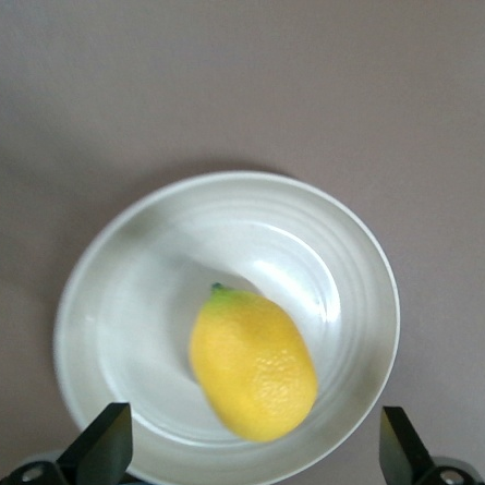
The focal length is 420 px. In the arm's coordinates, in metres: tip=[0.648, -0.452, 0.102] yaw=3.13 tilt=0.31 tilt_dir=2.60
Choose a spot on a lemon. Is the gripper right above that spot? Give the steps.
Lemon: pixel (252, 365)
Where the gripper would land: (237, 373)
Error right in the picture ≈ 0.007 m
Error up in the picture ≈ 0.004 m
Picture right, in the arm's axes = (cos(yaw), sin(yaw)) = (cos(3.13), sin(3.13)) = (-1.000, 0.012)
Picture up, in the arm's axes = (-sin(yaw), cos(yaw)) = (-0.012, -1.000)
Move = error right × picture right + error up × picture up = 0.007 × (-1.000, 0.012) + 0.004 × (-0.012, -1.000) = (-0.007, -0.004) m
Target = tip + move = (0.648, -0.452) + (-0.007, -0.004) = (0.641, -0.456) m
Distance to move = √((-0.007)² + (-0.004)²) = 0.008 m
Lined up (within 0.02 m)? 0.008 < 0.02, so yes
